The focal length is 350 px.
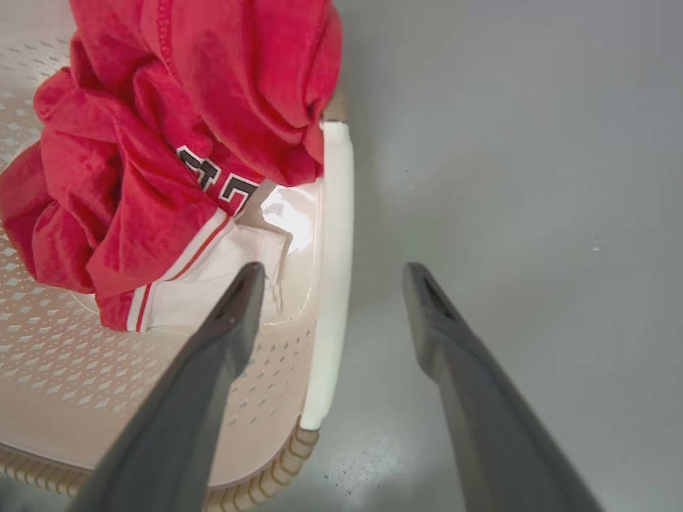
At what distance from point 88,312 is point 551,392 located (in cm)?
37.6

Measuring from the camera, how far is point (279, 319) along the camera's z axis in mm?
263

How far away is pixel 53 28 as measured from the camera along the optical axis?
21.7 cm

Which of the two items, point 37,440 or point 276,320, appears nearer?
point 37,440

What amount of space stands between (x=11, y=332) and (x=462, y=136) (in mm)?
366

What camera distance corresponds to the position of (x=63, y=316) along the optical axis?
277 millimetres

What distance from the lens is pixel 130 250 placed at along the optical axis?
23.8cm

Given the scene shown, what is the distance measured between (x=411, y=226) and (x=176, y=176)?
0.565ft

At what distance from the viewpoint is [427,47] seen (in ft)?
0.845

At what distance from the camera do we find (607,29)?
24.0 centimetres

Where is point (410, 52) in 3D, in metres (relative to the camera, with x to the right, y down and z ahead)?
(0.051, -0.150, 0.260)

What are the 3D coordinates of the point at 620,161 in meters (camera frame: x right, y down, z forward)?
(0.195, -0.066, 0.249)

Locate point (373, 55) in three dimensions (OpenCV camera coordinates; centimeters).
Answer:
(2.4, -15.0, 26.3)

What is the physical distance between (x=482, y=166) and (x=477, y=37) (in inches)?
3.62

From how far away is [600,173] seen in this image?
251 millimetres

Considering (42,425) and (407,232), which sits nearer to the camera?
(42,425)

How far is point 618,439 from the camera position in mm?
265

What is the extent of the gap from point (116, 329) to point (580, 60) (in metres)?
0.397

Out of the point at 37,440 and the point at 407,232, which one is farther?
the point at 407,232

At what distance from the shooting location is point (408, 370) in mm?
274

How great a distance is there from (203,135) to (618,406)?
0.350m
